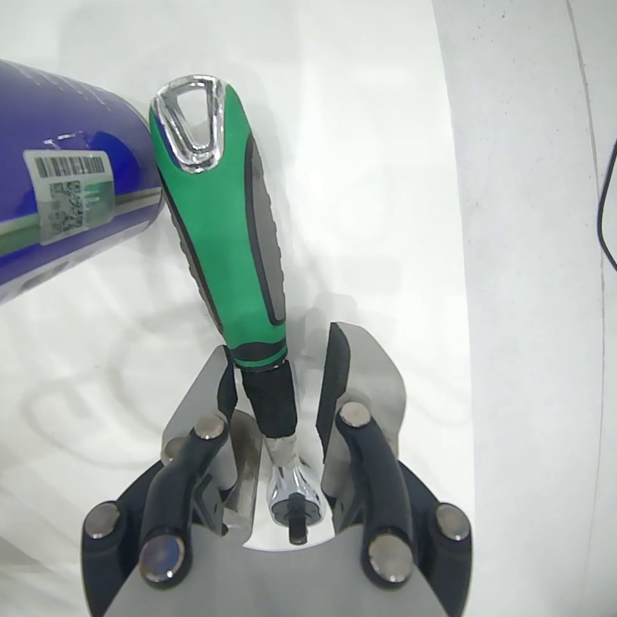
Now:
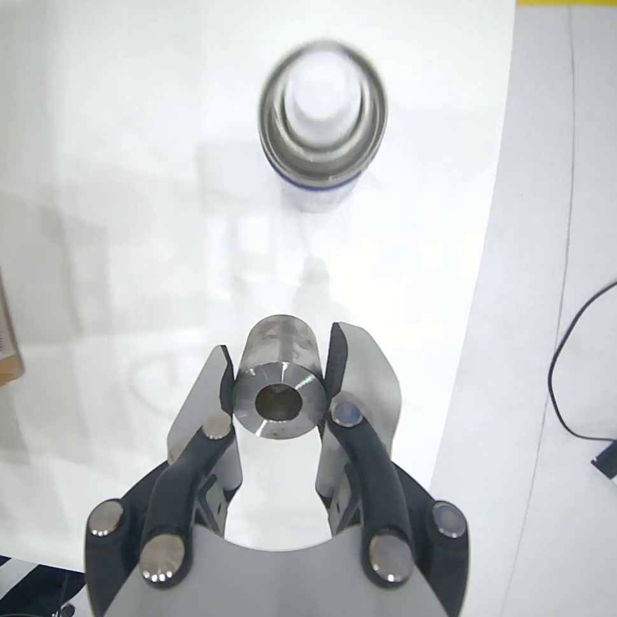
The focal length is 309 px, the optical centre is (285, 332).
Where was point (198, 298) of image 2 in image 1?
[73, 399]
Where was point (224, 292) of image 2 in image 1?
[97, 383]
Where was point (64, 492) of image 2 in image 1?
hidden
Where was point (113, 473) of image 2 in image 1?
hidden
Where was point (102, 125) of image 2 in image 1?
out of view
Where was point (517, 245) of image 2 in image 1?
[519, 84]
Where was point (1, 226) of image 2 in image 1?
out of view
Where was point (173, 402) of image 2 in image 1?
hidden
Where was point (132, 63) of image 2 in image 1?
out of view
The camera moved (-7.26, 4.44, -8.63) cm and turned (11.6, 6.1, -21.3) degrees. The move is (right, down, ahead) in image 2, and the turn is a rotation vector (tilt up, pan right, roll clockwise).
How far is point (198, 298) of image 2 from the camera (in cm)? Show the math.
Match in image 1: (73, 399)
Lens distortion: small
With the camera's turn undone = (73, 399) rotated by (-11.6, -6.1, 21.3) degrees = (-13, 374)
Parallax in x = -13 − 198 = -211 px
Pixels from centre = -13 − 285 = -298 px
Depth = (focal length × move right − pixels from centre × move ahead) ÷ parallax = (309 × (-7.26) − (-298) × (-8.63)) ÷ (-211) = (-2243.34 − 2571.74) ÷ (-211) = -4815.08 ÷ (-211) = 22.8 cm
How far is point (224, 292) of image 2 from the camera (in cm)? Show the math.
Match in image 1: (97, 383)
Lens distortion: small
With the camera's turn undone = (97, 383) rotated by (-11.6, -6.1, 21.3) degrees = (23, 367)
Parallax in x = 23 − 224 = -201 px
Pixels from centre = 23 − 285 = -262 px
Depth = (focal length × move right − pixels from centre × move ahead) ÷ parallax = (309 × (-7.26) − (-262) × (-8.63)) ÷ (-201) = (-2243.34 − 2261.06) ÷ (-201) = -4504.4 ÷ (-201) = 22.4 cm
